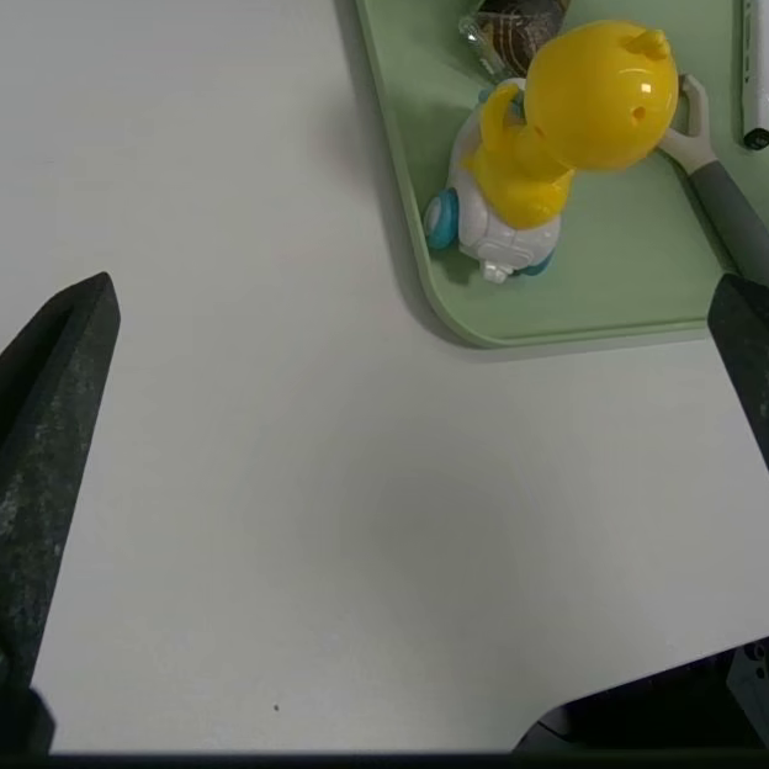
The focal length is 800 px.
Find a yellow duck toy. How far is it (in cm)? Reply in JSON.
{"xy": [599, 86], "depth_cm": 26.8}
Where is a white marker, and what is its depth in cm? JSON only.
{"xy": [763, 107], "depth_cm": 45.7}
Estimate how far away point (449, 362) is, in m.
0.34
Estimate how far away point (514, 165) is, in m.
0.32
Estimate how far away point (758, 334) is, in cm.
10.9
